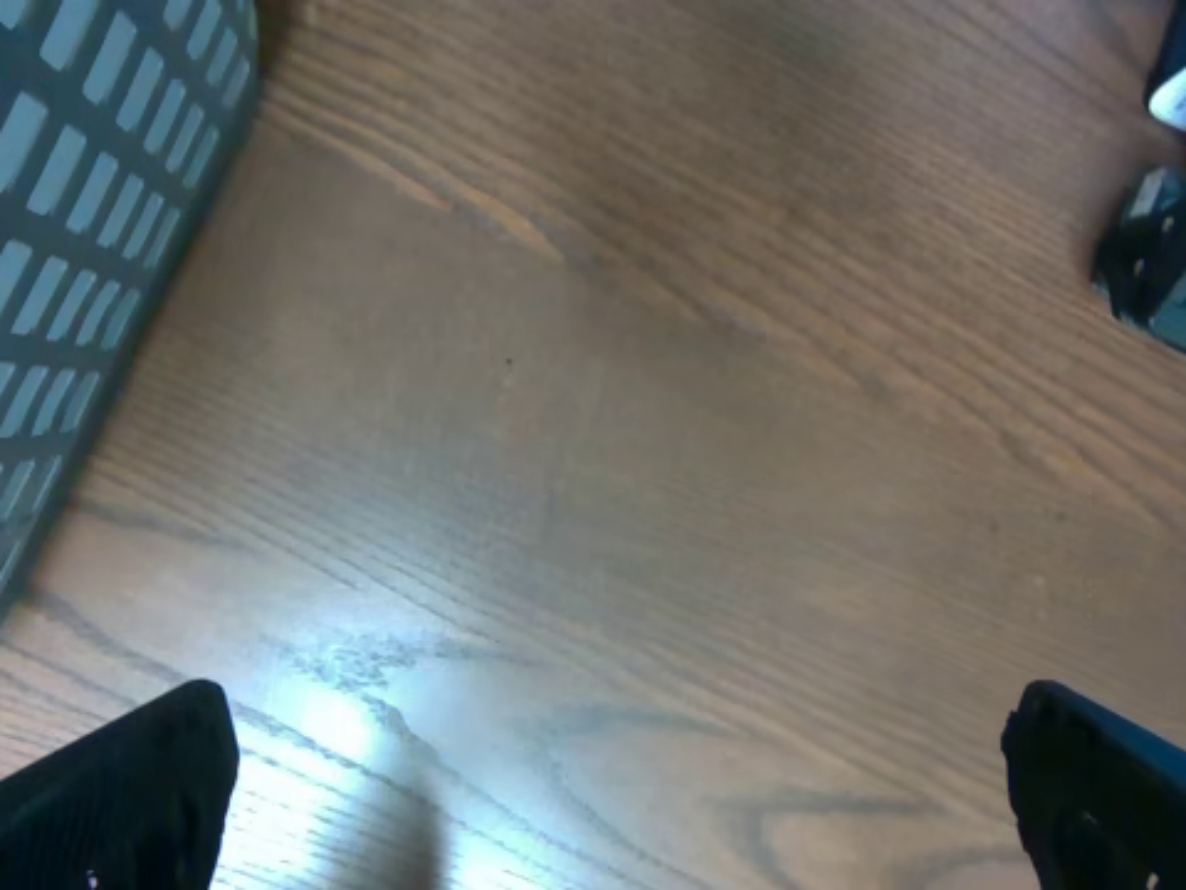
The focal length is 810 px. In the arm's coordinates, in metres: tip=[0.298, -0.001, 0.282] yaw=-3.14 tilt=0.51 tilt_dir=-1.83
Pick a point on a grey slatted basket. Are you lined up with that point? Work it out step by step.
Grey slatted basket: at (33, 122)
Going straight down, the gripper lands at: (521, 537)
Error right in the picture ≈ -0.139 m
Error up in the picture ≈ 0.123 m
Picture right, in the arm's axes = (cos(yaw), sin(yaw)) = (cos(-3.14), sin(-3.14)) = (-1.000, -0.002)
Picture up, in the arm's axes = (-sin(yaw), cos(yaw)) = (0.002, -1.000)
Move = error right · picture right + error up · picture up = -0.139 · (-1.000, -0.002) + 0.123 · (0.002, -1.000) = (0.139, -0.123) m
New position = tip + move = (0.298, -0.001) + (0.139, -0.123) = (0.437, -0.124) m
Length of the move = √(0.139² + (-0.123)²) = 0.186 m
Lined up (within 0.02 m)? 0.186 ≥ 0.02, so no
